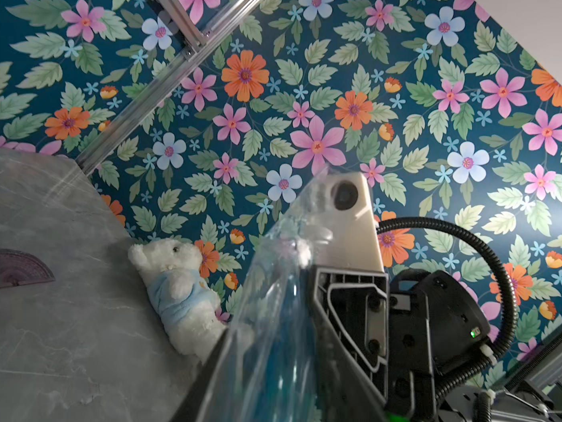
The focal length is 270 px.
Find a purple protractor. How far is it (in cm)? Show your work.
Position in the image: (6, 270)
Endpoints: (3, 248), (8, 287)
Size in pixels = sqrt((8 - 3)^2 + (287 - 248)^2) = 39 px
True size ≈ 5.4 cm
Distance = focal length * true size / size in pixels = 270 * 5.4 / 39 = 37.4 cm
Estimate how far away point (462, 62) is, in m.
0.612
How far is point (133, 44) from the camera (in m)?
0.533
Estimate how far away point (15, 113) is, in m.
0.473
